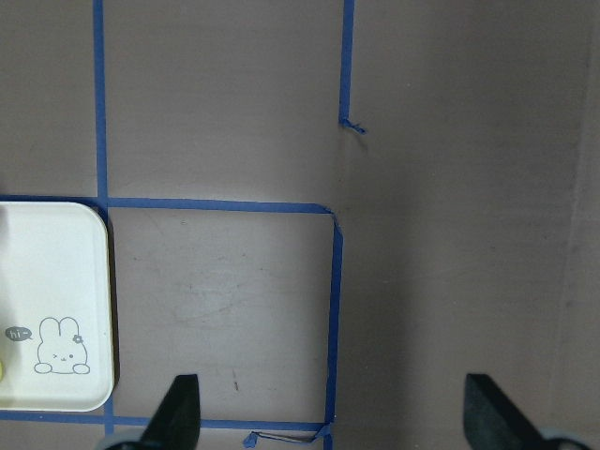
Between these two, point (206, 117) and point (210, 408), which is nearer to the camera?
point (206, 117)

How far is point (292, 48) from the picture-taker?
420mm

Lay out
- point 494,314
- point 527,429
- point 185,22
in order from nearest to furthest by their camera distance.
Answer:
point 527,429
point 185,22
point 494,314

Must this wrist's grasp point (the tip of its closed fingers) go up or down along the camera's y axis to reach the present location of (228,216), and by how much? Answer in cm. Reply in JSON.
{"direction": "up", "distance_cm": 6.8}

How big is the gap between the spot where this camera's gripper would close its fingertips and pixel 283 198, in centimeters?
29.5

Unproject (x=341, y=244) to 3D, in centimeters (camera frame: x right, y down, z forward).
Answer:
(4.0, 1.8, 44.7)

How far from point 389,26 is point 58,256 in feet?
1.320

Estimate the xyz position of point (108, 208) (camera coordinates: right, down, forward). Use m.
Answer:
(-0.197, -0.019, 0.442)

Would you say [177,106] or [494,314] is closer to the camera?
[177,106]

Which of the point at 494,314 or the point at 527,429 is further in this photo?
the point at 494,314

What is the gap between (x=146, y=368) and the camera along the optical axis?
0.466 m

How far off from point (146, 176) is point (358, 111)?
221 millimetres

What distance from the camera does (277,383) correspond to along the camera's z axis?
46.8cm

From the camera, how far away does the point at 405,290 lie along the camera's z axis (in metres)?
0.453

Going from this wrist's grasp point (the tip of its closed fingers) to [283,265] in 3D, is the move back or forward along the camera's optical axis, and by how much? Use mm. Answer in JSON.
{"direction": "forward", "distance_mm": 290}

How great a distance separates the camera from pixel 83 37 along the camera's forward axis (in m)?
0.418

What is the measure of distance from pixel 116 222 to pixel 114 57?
0.162 meters

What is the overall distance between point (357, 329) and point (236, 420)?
166 millimetres

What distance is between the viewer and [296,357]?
464 mm

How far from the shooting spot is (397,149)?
43.3cm

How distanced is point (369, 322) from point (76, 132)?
354 millimetres

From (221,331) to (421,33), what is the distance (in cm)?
36.0

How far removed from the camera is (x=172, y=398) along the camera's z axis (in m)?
0.126

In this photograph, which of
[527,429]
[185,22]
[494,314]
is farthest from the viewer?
[494,314]

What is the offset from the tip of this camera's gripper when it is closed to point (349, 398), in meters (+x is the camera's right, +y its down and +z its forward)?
(0.038, 0.129, 0.310)

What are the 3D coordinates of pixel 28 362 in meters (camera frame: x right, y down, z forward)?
(-0.292, 0.145, 0.462)

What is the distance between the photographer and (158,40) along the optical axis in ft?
1.374
